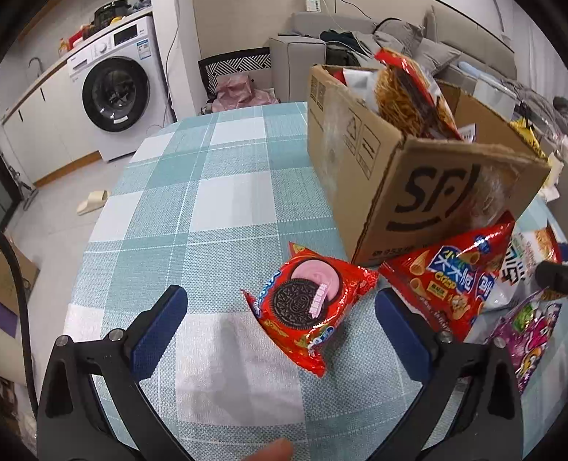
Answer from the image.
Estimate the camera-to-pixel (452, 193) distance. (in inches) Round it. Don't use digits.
four inches

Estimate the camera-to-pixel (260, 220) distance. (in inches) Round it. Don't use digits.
nine inches

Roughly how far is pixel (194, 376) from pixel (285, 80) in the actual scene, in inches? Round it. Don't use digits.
fifty-five inches

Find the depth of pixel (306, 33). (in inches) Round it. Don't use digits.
fifty-four inches

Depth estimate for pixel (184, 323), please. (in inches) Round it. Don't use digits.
six inches

